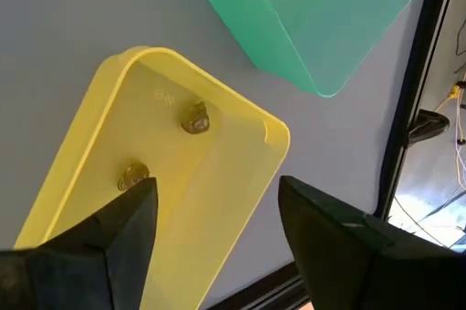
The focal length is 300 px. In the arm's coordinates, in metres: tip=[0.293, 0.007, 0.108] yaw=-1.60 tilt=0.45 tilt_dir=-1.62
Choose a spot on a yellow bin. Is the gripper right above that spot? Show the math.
Yellow bin: pixel (172, 182)
Going straight down, the gripper lands at: (131, 118)
Gap right in the image: about 0.032 m
Gap up in the image: about -0.059 m
Image right, in the arm's axes = (cos(yaw), sin(yaw)) = (cos(-1.60), sin(-1.60)) = (-0.029, -1.000)
Image up, in the arm's axes = (-sin(yaw), cos(yaw)) = (1.000, -0.029)
Move = gap right * image right + gap up * image up = 0.032 * (-0.029, -1.000) + (-0.059) * (1.000, -0.029) = (-0.060, -0.030) m
Target = tip + move = (0.293, 0.007) + (-0.060, -0.030) = (0.233, -0.023) m
Length of the move = sqrt((-0.060)^2 + (-0.030)^2) = 0.067 m
Lined up (within 0.02 m)? 0.067 >= 0.02, so no
